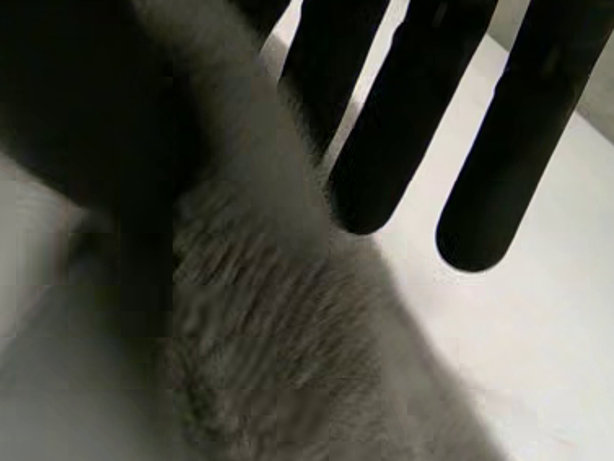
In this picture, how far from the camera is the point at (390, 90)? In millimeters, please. The depth is 131mm.
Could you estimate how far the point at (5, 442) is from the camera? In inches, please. That's 4.8in.
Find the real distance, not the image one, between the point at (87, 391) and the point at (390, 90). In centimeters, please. About 9.1cm apart.
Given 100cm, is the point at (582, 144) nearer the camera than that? yes
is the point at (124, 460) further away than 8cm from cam yes
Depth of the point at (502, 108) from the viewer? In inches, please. It's 4.8in away.
